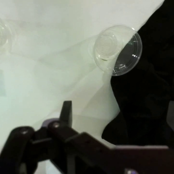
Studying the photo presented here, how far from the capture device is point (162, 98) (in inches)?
16.19

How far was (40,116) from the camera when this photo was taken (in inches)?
17.42

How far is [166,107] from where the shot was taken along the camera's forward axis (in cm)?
42.0

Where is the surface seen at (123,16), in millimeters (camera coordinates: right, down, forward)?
(78, -153, 383)

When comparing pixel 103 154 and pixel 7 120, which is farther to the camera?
pixel 7 120

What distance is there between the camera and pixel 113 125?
47.1 centimetres

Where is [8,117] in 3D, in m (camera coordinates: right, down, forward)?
(-0.189, 0.075, 0.425)

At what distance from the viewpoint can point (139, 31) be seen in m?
0.401

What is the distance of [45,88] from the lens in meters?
0.414

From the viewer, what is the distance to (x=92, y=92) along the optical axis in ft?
1.456

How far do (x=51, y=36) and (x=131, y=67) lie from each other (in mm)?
179

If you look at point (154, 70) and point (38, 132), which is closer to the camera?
point (38, 132)

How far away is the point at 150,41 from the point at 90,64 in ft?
0.481

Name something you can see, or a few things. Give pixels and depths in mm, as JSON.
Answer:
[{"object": "black cloth", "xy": [159, 84], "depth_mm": 403}, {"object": "worktop", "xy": [26, 97], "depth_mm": 413}]

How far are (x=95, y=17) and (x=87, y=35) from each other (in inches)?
1.51

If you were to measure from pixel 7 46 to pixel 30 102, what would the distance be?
13.8 cm

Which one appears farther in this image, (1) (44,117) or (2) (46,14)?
(1) (44,117)

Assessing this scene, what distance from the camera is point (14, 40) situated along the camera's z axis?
1.178 feet
